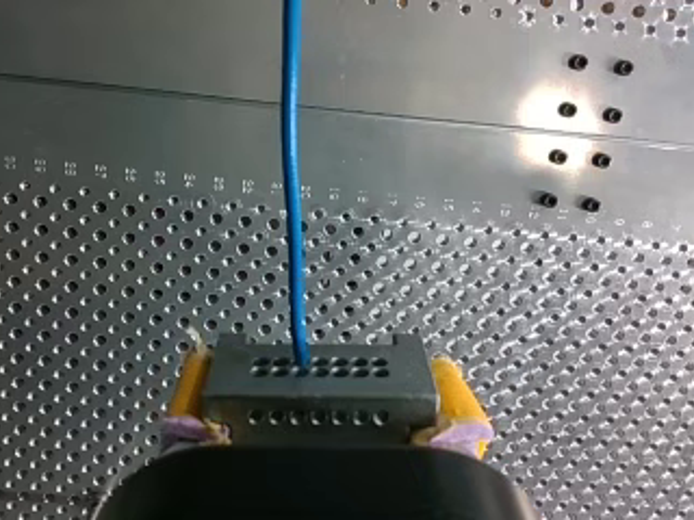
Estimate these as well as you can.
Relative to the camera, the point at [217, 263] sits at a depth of 460 mm.
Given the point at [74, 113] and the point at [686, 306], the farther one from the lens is the point at [686, 306].
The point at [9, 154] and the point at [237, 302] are 182 mm apart.
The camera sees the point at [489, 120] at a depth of 443 mm.
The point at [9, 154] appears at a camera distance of 430 mm.
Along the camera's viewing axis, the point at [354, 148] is 442 mm out.
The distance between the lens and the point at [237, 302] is 472 mm.
